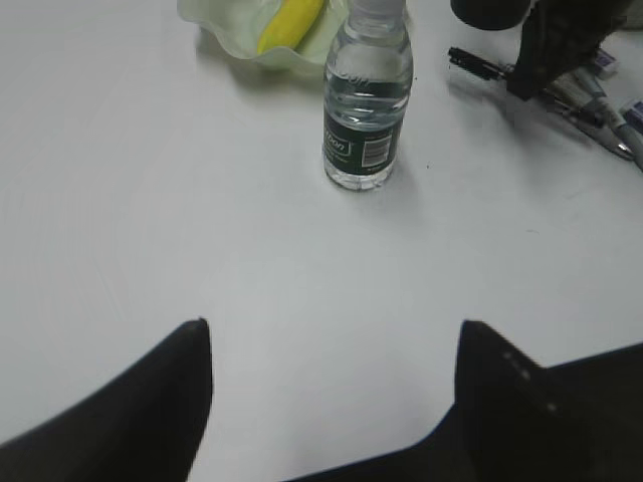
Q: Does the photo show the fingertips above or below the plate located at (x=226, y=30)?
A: below
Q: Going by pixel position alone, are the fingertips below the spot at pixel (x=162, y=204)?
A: yes
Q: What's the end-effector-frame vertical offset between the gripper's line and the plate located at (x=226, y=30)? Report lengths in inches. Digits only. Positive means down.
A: -3.0
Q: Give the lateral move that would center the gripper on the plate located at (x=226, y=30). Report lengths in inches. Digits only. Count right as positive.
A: -3.8
